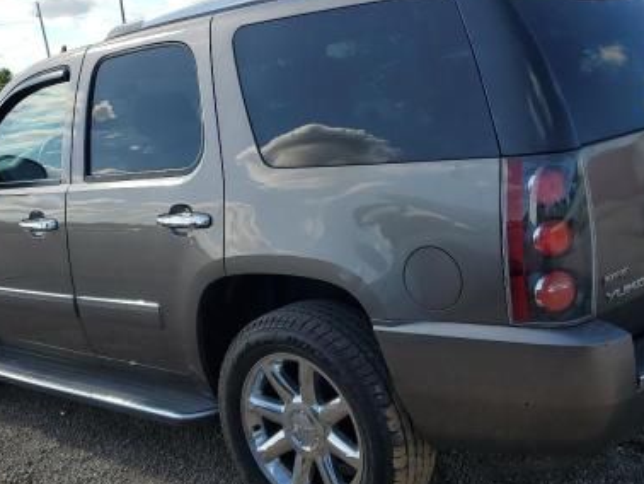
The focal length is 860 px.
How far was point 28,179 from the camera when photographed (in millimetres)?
3958

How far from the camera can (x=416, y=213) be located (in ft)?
8.37

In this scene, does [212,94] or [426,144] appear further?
[212,94]

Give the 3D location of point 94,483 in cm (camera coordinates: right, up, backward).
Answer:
(-98, -103, -364)

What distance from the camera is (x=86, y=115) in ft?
12.1

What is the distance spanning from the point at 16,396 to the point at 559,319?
11.4 feet

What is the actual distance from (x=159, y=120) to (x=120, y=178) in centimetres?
30

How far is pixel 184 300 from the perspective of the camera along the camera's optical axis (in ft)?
10.6

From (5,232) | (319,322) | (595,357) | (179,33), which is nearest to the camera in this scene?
(595,357)

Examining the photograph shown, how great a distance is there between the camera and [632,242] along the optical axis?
2568mm

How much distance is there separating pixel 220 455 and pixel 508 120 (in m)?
2.11

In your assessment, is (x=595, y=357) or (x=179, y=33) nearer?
(x=595, y=357)

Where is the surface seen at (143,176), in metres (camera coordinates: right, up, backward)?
(-0.71, 0.26, -3.40)

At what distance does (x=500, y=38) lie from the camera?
2514 millimetres

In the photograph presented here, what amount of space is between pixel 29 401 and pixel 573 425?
3.29m

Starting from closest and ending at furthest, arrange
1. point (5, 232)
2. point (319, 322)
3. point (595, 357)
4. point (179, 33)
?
point (595, 357), point (319, 322), point (179, 33), point (5, 232)

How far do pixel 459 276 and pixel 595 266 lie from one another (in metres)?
0.38

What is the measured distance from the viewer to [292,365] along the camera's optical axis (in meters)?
3.01

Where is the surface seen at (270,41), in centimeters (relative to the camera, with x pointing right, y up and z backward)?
(-19, 72, -307)

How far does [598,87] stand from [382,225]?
780 mm

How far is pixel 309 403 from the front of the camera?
2933 millimetres

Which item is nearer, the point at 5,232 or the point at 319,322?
the point at 319,322

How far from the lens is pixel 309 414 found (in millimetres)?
2935
